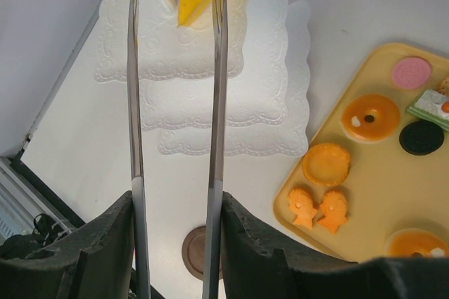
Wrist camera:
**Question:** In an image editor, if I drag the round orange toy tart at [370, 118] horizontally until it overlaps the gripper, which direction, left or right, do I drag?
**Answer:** left

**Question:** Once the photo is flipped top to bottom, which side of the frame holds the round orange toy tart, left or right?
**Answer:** right

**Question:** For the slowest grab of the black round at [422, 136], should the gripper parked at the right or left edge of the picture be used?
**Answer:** left

